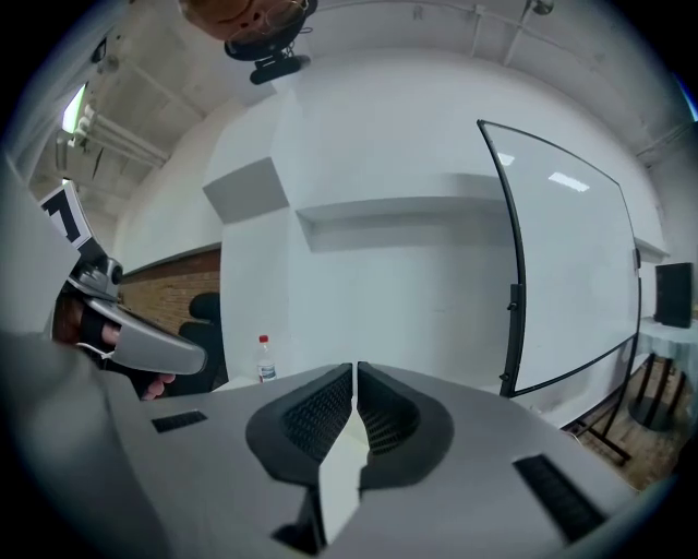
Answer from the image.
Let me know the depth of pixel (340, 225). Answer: 78.7 centimeters
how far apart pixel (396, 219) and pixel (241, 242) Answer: 73.6 centimeters
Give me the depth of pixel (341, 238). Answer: 78.2 centimeters
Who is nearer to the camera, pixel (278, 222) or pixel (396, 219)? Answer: pixel (278, 222)
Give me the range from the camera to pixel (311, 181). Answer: 66.4 centimeters
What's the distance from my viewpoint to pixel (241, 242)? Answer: 67.8 centimeters
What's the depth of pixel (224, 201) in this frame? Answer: 62.1 centimeters
